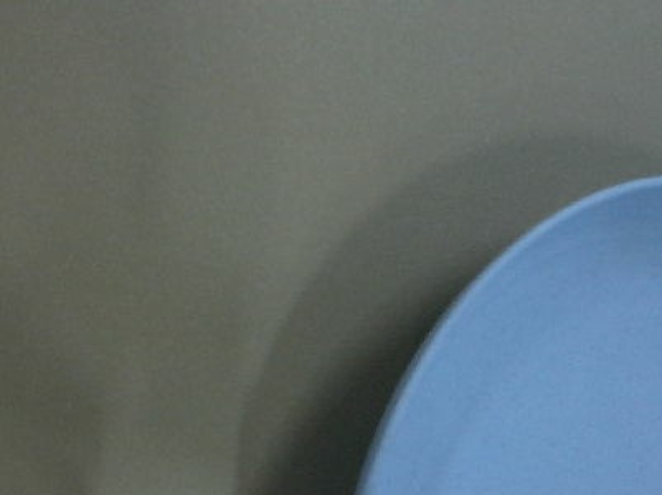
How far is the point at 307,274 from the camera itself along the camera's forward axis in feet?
0.66

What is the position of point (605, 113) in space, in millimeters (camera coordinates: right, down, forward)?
(85, -42, 240)

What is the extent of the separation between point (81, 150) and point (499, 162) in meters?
0.12

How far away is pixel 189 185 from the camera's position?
188 millimetres

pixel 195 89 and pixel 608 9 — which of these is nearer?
pixel 195 89

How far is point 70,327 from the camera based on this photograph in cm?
17.6

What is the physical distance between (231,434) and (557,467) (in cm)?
10.0

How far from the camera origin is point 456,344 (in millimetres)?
204

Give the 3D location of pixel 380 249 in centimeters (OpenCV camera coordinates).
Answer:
(1.3, 0.1, 20.8)

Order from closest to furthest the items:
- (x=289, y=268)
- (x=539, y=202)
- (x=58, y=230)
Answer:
(x=58, y=230) < (x=289, y=268) < (x=539, y=202)

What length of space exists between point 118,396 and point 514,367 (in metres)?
0.11

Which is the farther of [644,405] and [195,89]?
[644,405]

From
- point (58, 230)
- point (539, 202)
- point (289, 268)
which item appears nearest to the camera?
point (58, 230)

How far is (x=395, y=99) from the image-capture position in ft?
0.69

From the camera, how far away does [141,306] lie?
18.3 cm

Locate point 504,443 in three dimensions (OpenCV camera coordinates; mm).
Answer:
(50, 56, 220)

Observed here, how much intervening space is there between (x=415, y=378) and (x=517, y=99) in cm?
8.9

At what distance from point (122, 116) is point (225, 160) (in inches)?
1.05

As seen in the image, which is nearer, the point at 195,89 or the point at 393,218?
the point at 195,89

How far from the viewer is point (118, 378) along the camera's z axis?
0.18m

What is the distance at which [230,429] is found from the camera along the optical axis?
0.19m

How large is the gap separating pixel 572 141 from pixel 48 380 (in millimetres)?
163

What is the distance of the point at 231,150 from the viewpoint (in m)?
0.19
